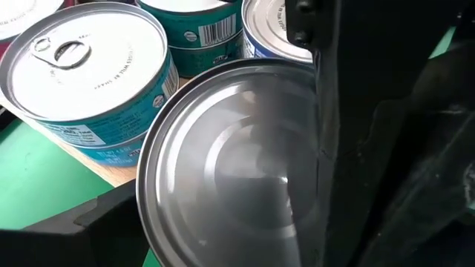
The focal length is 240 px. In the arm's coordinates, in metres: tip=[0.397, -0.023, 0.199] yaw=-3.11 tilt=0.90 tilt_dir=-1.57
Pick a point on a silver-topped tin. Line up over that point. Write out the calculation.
Silver-topped tin: pixel (230, 147)
Spot straight below the gripper: (261, 177)
Error right in the image ≈ -0.014 m
Error up in the image ≈ 0.003 m
Image right, in the arm's axes = (cos(yaw), sin(yaw)) = (cos(-3.11), sin(-3.11)) = (-1.000, -0.032)
Image up, in the arm's axes = (-sin(yaw), cos(yaw)) = (0.032, -1.000)
Move = error right · image right + error up · image up = -0.014 · (-1.000, -0.032) + 0.003 · (0.032, -1.000) = (0.014, -0.003) m
New position = tip + move = (0.397, -0.023) + (0.014, -0.003) = (0.411, -0.026) m
Distance to move = √(0.014² + (-0.003)²) = 0.014 m
Lined up before the move (within 0.02 m)? 0.014 < 0.02, so yes
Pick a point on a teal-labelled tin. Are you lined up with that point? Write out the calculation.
Teal-labelled tin: pixel (119, 155)
Spot straight below the gripper: (261, 177)
Error right in the image ≈ -0.082 m
Error up in the image ≈ 0.026 m
Image right, in the arm's axes = (cos(yaw), sin(yaw)) = (cos(-3.11), sin(-3.11)) = (-1.000, -0.032)
Image up, in the arm's axes = (-sin(yaw), cos(yaw)) = (0.032, -1.000)
Move = error right · image right + error up · image up = -0.082 · (-1.000, -0.032) + 0.026 · (0.032, -1.000) = (0.083, -0.023) m
New position = tip + move = (0.397, -0.023) + (0.083, -0.023) = (0.480, -0.046) m
Distance to move = √(0.083² + (-0.023)²) = 0.086 m
Lined up (within 0.02 m)? 0.086 ≥ 0.02, so no
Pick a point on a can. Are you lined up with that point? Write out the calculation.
Can: pixel (98, 63)
Spot straight below the gripper: (261, 177)
Error right in the image ≈ -0.086 m
Error up in the image ≈ 0.060 m
Image right, in the arm's axes = (cos(yaw), sin(yaw)) = (cos(-3.11), sin(-3.11)) = (-1.000, -0.032)
Image up, in the arm's axes = (-sin(yaw), cos(yaw)) = (0.032, -1.000)
Move = error right · image right + error up · image up = -0.086 · (-1.000, -0.032) + 0.060 · (0.032, -1.000) = (0.088, -0.057) m
New position = tip + move = (0.397, -0.023) + (0.088, -0.057) = (0.485, -0.080) m
Distance to move = √(0.088² + (-0.057)²) = 0.105 m
Lined up (within 0.02 m)? 0.105 ≥ 0.02, so no
